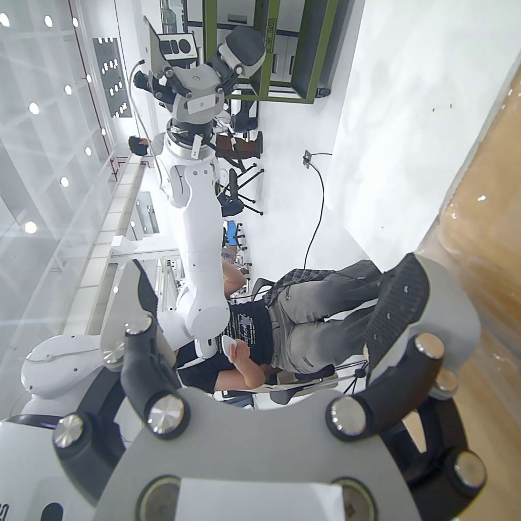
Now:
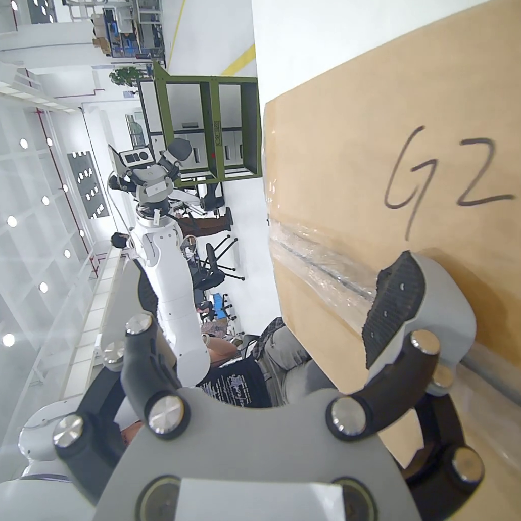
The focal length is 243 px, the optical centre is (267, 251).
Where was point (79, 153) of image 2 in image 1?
[105, 39]
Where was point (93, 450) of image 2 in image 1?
on the gripper
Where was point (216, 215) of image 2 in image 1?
[245, 138]
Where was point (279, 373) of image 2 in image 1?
[288, 325]
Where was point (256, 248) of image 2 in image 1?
[283, 184]
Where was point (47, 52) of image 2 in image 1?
out of view
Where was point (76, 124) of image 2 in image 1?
[105, 3]
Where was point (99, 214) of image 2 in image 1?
[121, 113]
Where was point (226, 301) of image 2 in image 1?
[239, 231]
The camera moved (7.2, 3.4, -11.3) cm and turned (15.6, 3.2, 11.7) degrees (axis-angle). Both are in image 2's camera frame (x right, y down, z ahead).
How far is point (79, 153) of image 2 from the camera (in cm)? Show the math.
In image 1: (105, 39)
Lens distortion: too large to triangulate
Depth ≈ 560.3 cm
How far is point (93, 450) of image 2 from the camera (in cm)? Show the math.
In image 1: it moves with the camera, so can't triangulate
Depth ≈ 5.9 cm
